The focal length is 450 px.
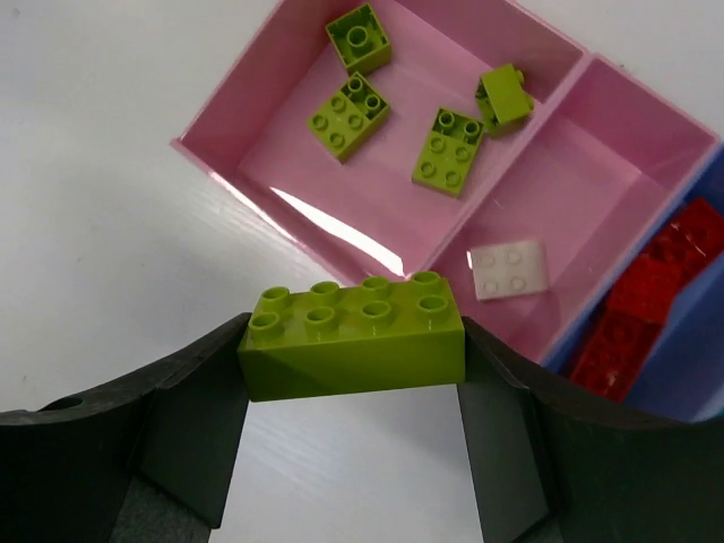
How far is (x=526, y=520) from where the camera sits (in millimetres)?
77

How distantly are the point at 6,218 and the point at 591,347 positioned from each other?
0.42 meters

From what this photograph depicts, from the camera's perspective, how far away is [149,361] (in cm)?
31.4

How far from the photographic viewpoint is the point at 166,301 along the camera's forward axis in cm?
31.4

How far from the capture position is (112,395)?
8.1 cm

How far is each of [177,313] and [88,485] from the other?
0.885ft

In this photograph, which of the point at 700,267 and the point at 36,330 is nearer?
the point at 700,267

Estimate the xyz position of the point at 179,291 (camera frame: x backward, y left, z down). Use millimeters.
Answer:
(-313, 136, 16)

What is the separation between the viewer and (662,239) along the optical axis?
252 millimetres

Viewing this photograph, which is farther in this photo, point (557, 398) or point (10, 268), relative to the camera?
point (10, 268)

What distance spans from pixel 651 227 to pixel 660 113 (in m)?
0.06

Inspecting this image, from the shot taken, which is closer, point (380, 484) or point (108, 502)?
point (108, 502)

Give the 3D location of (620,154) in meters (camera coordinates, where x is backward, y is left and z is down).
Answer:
(-0.277, -0.156, -0.072)

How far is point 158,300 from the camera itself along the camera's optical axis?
315 mm

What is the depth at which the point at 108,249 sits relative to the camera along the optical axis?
319mm

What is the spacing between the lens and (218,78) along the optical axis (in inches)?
12.32

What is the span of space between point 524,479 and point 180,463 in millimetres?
67
